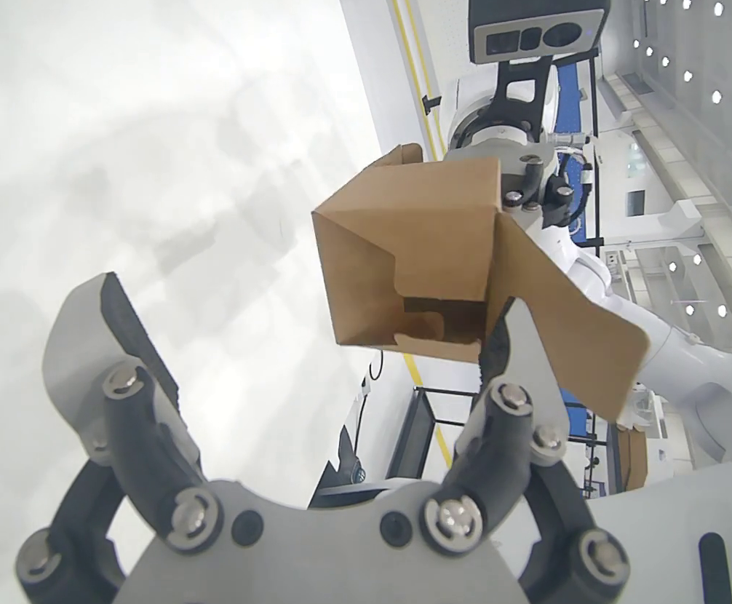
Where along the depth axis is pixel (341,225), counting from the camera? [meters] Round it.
0.16
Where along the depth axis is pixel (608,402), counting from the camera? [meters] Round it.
0.12
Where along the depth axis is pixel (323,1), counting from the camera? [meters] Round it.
0.46
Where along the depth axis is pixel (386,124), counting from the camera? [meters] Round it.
2.17
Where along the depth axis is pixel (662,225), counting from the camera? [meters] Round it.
5.18
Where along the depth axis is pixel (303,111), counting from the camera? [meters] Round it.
0.43
